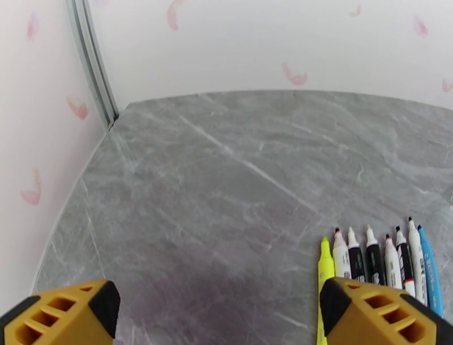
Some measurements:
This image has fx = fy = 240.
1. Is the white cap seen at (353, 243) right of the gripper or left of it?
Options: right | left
right
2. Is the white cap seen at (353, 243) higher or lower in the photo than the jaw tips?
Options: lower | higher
higher
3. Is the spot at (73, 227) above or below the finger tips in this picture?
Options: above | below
above
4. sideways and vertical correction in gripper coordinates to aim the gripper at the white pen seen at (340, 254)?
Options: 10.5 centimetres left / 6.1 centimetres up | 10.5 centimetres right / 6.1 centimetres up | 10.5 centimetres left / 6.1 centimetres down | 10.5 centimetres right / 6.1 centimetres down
10.5 centimetres right / 6.1 centimetres down
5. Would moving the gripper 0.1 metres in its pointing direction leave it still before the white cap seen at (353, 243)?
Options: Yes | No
No
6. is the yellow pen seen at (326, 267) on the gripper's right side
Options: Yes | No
Yes
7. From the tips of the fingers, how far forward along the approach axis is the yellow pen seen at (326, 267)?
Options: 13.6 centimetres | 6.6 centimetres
6.6 centimetres
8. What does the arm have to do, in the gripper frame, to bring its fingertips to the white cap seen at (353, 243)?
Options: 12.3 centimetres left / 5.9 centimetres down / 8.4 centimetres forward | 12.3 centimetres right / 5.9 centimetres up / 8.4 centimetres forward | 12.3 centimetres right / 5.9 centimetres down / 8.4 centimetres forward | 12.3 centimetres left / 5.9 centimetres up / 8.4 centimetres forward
12.3 centimetres right / 5.9 centimetres down / 8.4 centimetres forward
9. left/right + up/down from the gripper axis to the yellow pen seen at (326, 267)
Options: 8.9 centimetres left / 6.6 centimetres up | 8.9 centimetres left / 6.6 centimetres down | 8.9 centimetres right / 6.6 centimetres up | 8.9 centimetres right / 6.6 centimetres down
8.9 centimetres right / 6.6 centimetres down
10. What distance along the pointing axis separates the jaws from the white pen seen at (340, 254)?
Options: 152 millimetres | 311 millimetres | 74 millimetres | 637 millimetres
74 millimetres
